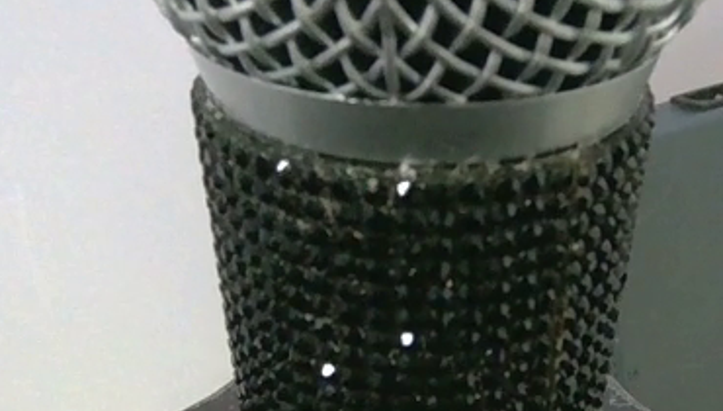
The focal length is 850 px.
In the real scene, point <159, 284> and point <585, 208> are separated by 39.2cm, point to point.
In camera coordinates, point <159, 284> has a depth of 44.3cm.
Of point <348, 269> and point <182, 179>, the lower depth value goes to point <348, 269>.
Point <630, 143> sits 7.5cm from the camera.
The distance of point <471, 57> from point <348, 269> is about 2.1cm.
